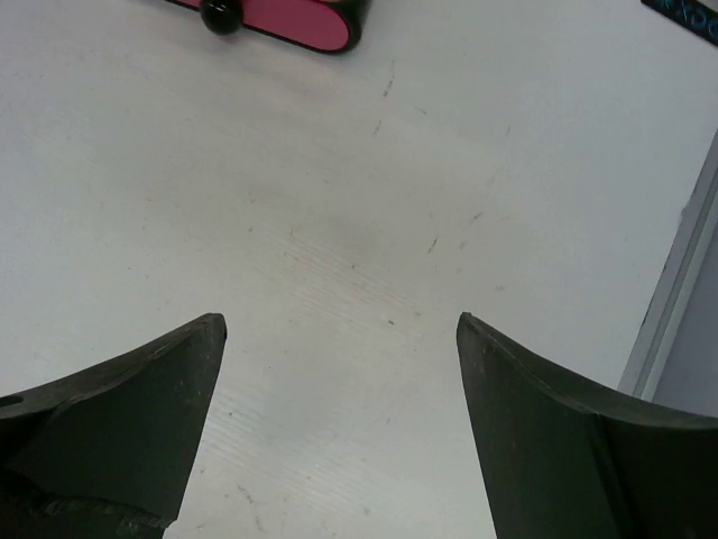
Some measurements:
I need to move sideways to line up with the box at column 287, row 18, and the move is 0.05 metres to the left.
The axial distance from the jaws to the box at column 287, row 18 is 0.26 metres.
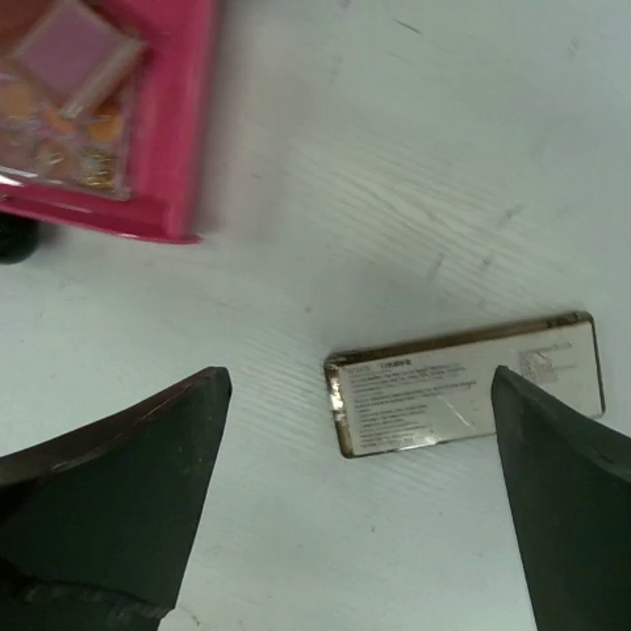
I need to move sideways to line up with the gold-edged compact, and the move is 0.05 metres to the right.
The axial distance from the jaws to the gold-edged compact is 0.05 metres.
